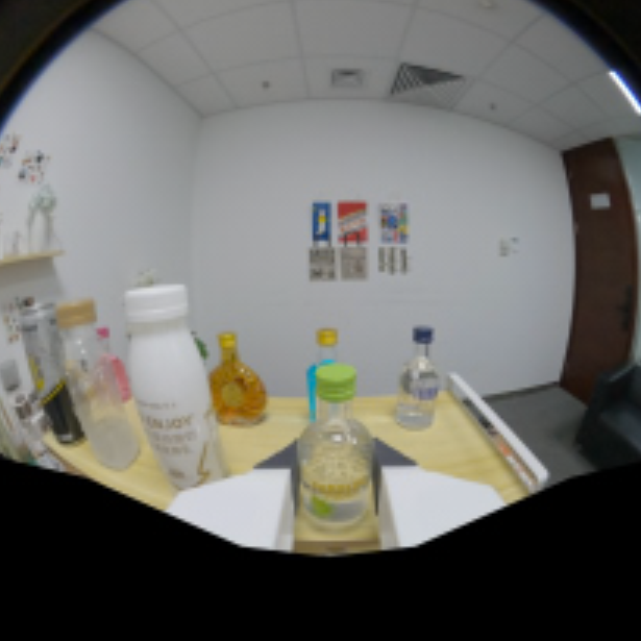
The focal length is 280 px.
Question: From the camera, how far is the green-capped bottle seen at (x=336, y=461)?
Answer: 105 millimetres

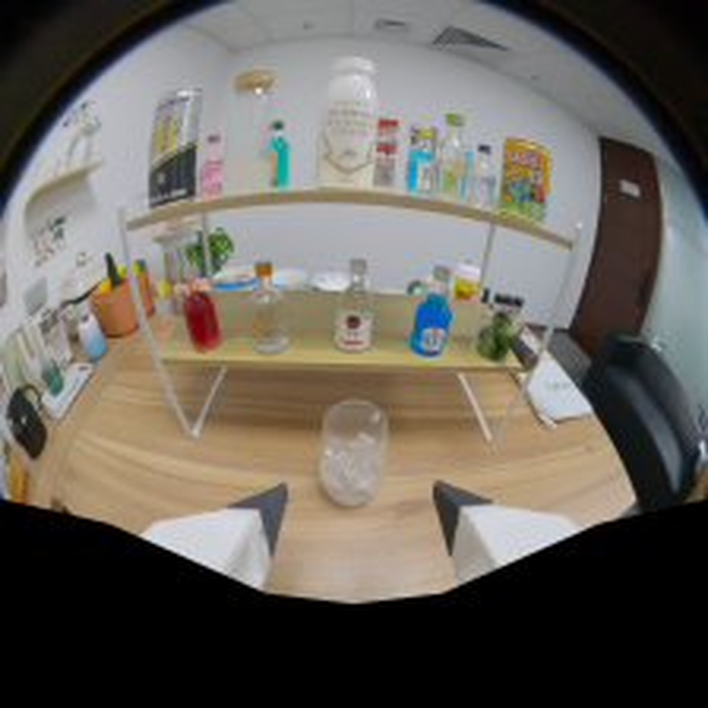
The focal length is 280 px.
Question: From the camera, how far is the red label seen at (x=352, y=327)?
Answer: 281 millimetres

